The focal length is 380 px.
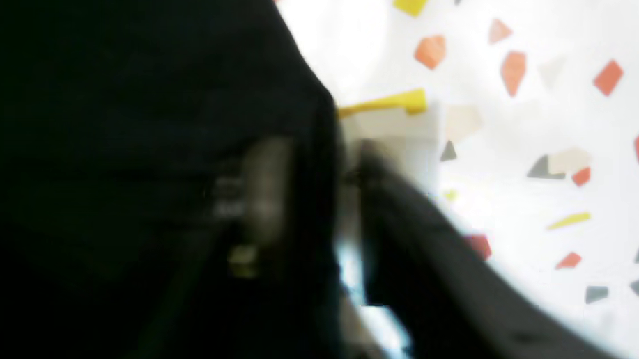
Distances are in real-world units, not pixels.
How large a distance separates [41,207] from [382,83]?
0.342 ft

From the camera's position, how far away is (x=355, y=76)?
0.364ft

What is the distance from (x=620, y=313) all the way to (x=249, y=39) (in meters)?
0.148

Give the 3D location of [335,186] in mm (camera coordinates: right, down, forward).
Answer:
(4, 2, 109)

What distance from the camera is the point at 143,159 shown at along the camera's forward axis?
0.106m

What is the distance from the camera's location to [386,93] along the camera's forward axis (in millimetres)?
112

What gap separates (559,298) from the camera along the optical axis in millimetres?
126

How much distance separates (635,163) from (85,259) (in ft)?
0.553

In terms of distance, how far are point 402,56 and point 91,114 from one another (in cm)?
8.7

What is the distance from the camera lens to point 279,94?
104 mm

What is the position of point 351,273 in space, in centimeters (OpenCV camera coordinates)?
(1.0, 2.8, 11.4)

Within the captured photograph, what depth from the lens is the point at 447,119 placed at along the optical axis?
0.114m

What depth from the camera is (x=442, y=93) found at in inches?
4.41

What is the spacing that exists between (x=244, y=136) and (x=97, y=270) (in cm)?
6.1

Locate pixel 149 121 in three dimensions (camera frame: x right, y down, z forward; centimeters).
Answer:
(-4.6, -1.6, 10.4)

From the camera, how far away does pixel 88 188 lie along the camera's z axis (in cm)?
10.8

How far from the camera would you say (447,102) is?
0.113 meters

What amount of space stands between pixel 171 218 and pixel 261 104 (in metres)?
0.042
